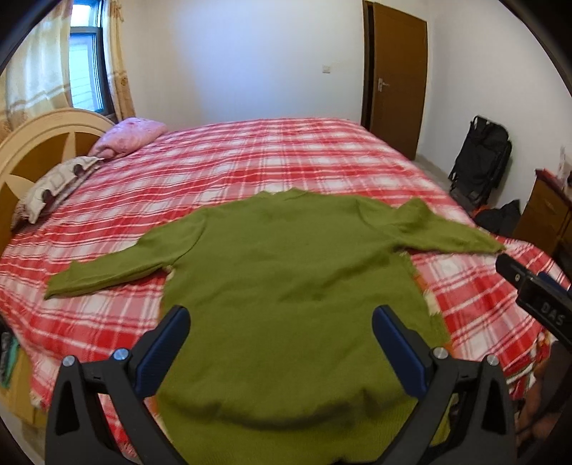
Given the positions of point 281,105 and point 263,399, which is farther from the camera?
point 281,105

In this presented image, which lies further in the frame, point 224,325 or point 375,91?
point 375,91

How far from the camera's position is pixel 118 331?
0.24m

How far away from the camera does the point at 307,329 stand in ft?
0.87

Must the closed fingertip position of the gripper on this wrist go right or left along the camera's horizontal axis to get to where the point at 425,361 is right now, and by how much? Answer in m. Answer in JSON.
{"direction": "right", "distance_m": 0.056}

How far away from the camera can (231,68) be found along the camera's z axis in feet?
5.41

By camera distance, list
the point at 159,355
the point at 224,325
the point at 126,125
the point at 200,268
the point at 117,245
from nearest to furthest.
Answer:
the point at 159,355, the point at 224,325, the point at 200,268, the point at 117,245, the point at 126,125

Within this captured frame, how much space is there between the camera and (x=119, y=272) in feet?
0.98

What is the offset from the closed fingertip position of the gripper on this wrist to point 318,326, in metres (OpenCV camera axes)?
(0.050, 0.073, 0.137)

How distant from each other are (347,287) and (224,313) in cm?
17.8

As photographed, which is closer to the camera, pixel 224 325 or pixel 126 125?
pixel 224 325

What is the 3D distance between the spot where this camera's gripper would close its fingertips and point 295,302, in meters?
0.17

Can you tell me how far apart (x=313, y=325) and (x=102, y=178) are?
42.75 inches

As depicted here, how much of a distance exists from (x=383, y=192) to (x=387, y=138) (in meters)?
2.23

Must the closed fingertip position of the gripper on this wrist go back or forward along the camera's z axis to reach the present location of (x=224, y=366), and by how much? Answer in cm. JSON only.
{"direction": "forward", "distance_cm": 9.9}

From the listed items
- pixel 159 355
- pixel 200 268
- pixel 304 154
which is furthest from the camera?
pixel 304 154

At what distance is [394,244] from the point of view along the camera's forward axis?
345 millimetres

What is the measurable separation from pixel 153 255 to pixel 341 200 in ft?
1.32

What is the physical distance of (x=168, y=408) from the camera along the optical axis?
18.6 centimetres

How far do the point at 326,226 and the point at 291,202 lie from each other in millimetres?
106

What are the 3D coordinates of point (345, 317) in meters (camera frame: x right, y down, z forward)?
(0.089, 0.100, 0.273)

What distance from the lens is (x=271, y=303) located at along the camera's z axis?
0.958 ft

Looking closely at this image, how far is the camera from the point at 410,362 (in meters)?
0.07

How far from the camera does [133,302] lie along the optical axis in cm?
28.0

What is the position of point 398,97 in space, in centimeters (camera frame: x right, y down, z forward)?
(134.2, -165.7, 179.9)

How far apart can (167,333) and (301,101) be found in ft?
8.07

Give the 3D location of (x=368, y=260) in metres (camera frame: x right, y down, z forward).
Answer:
(0.141, 0.028, 0.330)
